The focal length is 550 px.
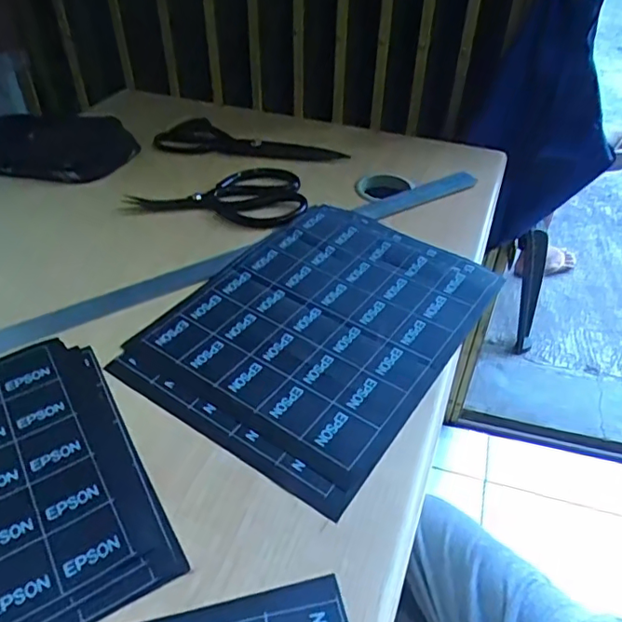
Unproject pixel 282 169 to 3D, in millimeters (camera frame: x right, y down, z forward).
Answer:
(-33, -166, 646)

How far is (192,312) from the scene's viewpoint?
47.5 centimetres

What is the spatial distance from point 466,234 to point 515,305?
102.0 centimetres

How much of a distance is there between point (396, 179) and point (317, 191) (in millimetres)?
98

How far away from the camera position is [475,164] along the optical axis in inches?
25.76

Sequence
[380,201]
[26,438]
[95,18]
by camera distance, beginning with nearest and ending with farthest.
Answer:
1. [26,438]
2. [380,201]
3. [95,18]

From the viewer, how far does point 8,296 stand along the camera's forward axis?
0.686 metres

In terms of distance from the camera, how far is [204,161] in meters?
0.675

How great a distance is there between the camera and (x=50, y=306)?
2.274 feet

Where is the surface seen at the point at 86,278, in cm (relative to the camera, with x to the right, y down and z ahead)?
(-27.8, -4.0, 68.4)

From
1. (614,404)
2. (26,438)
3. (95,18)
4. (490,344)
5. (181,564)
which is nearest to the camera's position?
(181,564)

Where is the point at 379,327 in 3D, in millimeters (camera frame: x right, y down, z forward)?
(57, 14, 461)

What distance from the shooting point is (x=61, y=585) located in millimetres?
309

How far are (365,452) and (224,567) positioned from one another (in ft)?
0.375

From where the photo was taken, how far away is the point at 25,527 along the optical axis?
13.09 inches

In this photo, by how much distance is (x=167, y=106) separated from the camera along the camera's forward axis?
2.498 ft

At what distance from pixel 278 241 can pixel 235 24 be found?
0.541m

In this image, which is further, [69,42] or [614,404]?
[614,404]

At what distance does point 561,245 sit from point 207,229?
164.4 cm

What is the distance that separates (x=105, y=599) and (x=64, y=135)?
0.553 m

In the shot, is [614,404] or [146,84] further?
[614,404]

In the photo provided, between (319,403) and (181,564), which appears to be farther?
(319,403)

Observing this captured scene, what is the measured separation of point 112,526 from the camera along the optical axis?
332 millimetres
